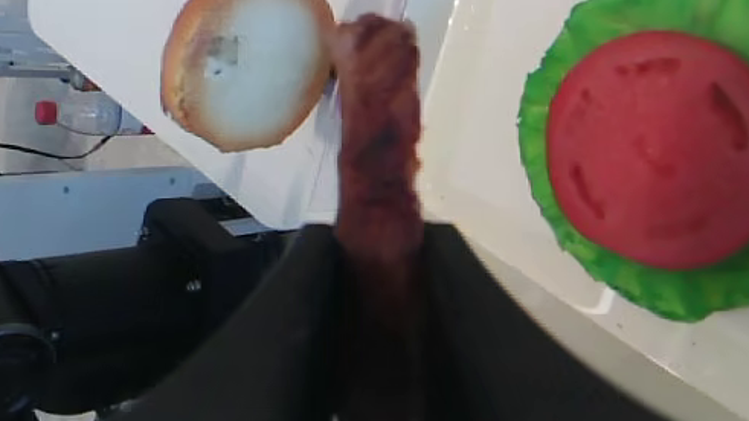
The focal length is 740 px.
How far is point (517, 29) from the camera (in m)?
0.332
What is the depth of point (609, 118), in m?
0.269
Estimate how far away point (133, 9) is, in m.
0.574
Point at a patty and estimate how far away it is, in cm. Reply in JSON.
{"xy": [380, 235], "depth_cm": 10.4}
